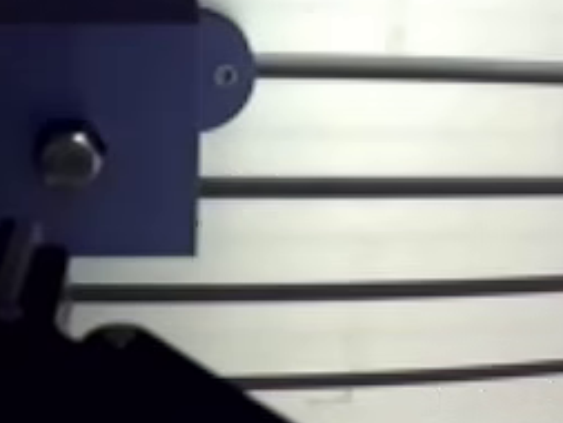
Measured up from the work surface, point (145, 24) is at 0.069 meters.
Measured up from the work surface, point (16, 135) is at 0.071 meters.
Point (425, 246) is 0.000 meters above the work surface.
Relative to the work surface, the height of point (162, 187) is 0.071 meters.
